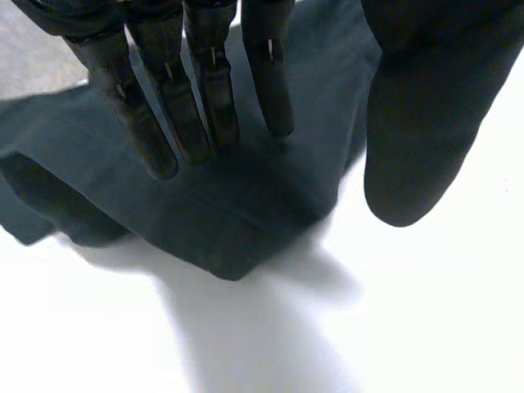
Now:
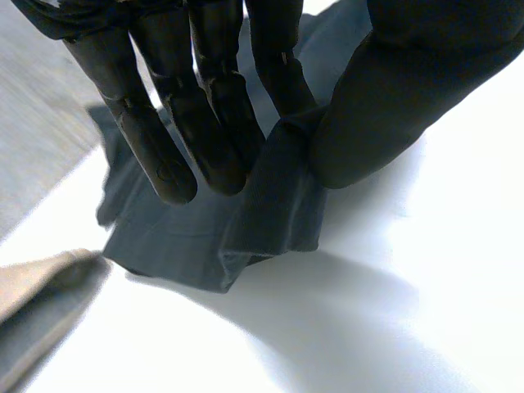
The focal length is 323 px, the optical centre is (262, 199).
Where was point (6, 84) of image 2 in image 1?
out of view
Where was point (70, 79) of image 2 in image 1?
out of view
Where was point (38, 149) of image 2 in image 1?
[55, 49]
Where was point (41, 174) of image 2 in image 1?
[52, 74]
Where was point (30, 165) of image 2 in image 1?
[44, 62]
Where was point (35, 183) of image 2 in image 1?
[44, 81]
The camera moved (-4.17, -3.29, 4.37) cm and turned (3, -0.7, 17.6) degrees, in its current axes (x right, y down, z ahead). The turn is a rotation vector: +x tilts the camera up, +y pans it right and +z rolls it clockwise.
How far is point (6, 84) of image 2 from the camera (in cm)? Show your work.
In image 1: out of view, so can't triangulate
Depth by eye: about 56.6 cm
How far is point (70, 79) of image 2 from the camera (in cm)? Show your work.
In image 1: out of view, so can't triangulate
Depth by eye: about 63.1 cm
